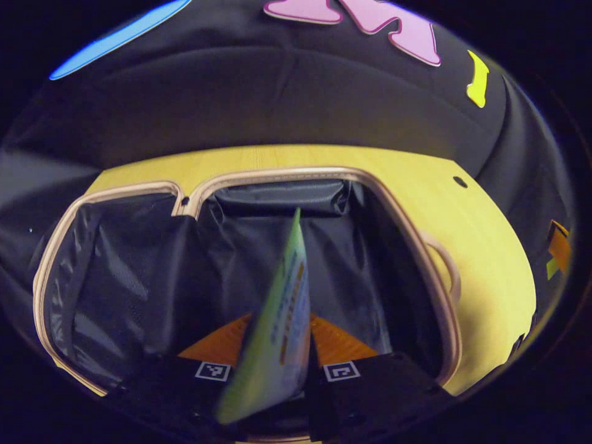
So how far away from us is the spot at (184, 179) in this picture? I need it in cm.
Roughly 31.2cm.
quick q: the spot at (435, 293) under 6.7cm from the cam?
No.
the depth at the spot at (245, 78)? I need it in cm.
Roughly 22.6cm.
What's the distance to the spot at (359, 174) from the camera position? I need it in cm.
Roughly 23.6cm.
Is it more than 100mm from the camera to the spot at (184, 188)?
Yes.
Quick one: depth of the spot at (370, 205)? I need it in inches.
Roughly 9.2in.
